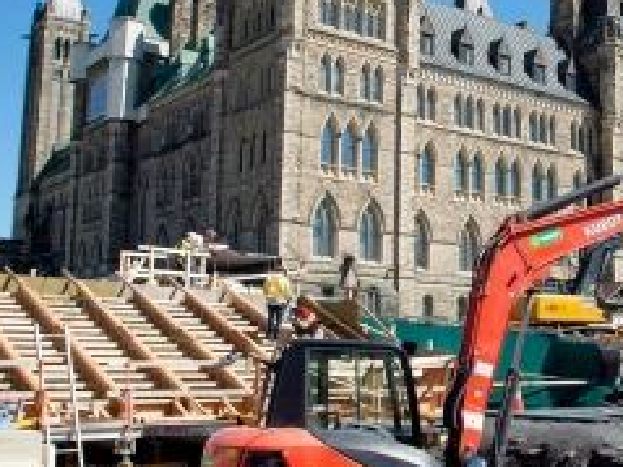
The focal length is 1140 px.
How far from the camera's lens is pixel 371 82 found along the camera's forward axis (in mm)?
47670

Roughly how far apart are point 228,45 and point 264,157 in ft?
21.6

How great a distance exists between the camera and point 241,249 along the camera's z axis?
1873 inches

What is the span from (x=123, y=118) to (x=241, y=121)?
55.1ft

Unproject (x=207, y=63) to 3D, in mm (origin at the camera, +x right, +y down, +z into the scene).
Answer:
(-4795, -7997, 55091)

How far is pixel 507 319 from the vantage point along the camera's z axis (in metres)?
12.4

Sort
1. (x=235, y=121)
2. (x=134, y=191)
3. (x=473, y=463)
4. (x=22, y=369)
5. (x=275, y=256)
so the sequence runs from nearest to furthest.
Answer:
(x=473, y=463)
(x=22, y=369)
(x=275, y=256)
(x=235, y=121)
(x=134, y=191)

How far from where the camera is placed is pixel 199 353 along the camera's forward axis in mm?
18738

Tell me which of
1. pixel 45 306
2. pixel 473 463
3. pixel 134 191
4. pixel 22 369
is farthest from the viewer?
pixel 134 191

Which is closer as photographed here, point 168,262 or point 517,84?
point 168,262

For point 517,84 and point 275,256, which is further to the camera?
point 517,84

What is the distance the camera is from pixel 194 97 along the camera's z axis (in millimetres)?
54106

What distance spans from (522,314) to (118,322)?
827 centimetres

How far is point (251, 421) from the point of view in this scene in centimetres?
1592

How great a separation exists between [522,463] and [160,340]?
6.22 metres

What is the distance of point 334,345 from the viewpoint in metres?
9.69

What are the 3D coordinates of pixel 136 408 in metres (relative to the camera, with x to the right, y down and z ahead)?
(-2.19, 2.23, 16.08)

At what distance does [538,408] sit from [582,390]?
1480 mm

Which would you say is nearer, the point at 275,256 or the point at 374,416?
the point at 374,416

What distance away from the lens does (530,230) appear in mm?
12407

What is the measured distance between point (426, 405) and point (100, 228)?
4757 centimetres

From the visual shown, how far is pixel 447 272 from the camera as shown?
49221mm

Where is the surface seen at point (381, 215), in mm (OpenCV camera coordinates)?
(2903, -754, 47594)
